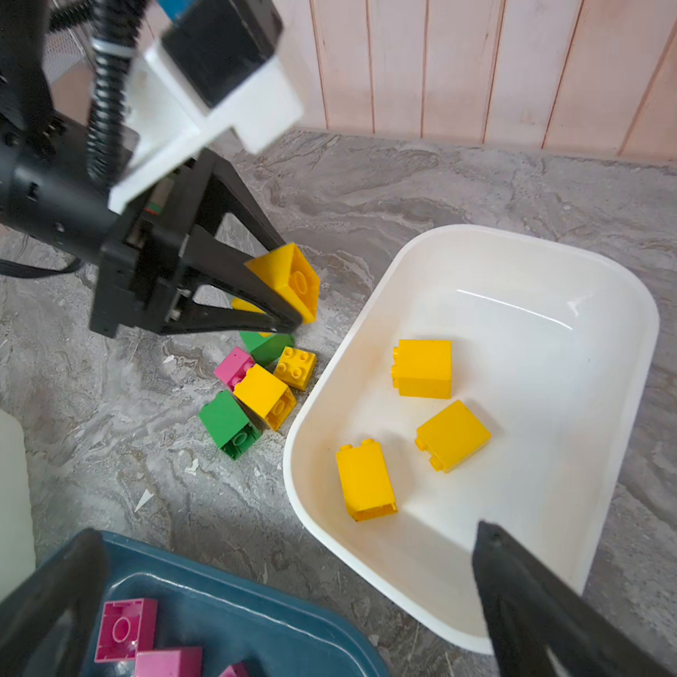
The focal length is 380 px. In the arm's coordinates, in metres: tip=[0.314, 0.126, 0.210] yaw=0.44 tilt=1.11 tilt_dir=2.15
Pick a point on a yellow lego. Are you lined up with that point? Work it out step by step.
Yellow lego: at (363, 466)
Going straight down, the gripper lands at: (366, 592)
Error right in the image ≈ 0.010 m
Error up in the image ≈ 0.065 m
Image right, in the arm's axes = (cos(yaw), sin(yaw)) = (cos(0.44), sin(0.44)) = (0.905, 0.426)
Image up, in the arm's axes = (-sin(yaw), cos(yaw)) = (-0.426, 0.905)
Move = error right × image right + error up × image up = 0.010 × (0.905, 0.426) + 0.065 × (-0.426, 0.905) = (-0.019, 0.063) m
New position = tip + move = (0.314, 0.126) + (-0.019, 0.063) = (0.295, 0.189) m
Length of the move = √((-0.019)² + 0.063²) = 0.066 m
Lined up (within 0.02 m)? 0.066 ≥ 0.02, so no
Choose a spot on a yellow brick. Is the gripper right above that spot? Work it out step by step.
Yellow brick: at (453, 435)
Going straight down, the gripper lands at: (366, 592)
Error right in the image ≈ 0.074 m
Error up in the image ≈ 0.084 m
Image right, in the arm's axes = (cos(yaw), sin(yaw)) = (cos(0.44), sin(0.44)) = (0.905, 0.426)
Image up, in the arm's axes = (-sin(yaw), cos(yaw)) = (-0.426, 0.905)
Move = error right × image right + error up × image up = 0.074 × (0.905, 0.426) + 0.084 × (-0.426, 0.905) = (0.031, 0.108) m
New position = tip + move = (0.314, 0.126) + (0.031, 0.108) = (0.345, 0.234) m
Length of the move = √(0.031² + 0.108²) = 0.112 m
Lined up (within 0.02 m)? 0.112 ≥ 0.02, so no
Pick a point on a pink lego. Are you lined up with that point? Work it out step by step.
Pink lego: at (129, 616)
Going straight down, the gripper lands at: (366, 592)
Error right in the image ≈ -0.165 m
Error up in the image ≈ -0.011 m
Image right, in the arm's axes = (cos(yaw), sin(yaw)) = (cos(0.44), sin(0.44)) = (0.905, 0.426)
Image up, in the arm's axes = (-sin(yaw), cos(yaw)) = (-0.426, 0.905)
Move = error right × image right + error up × image up = -0.165 × (0.905, 0.426) + (-0.011) × (-0.426, 0.905) = (-0.145, -0.080) m
New position = tip + move = (0.314, 0.126) + (-0.145, -0.080) = (0.169, 0.046) m
Length of the move = √((-0.145)² + (-0.080)²) = 0.166 m
Lined up (within 0.02 m)? 0.166 ≥ 0.02, so no
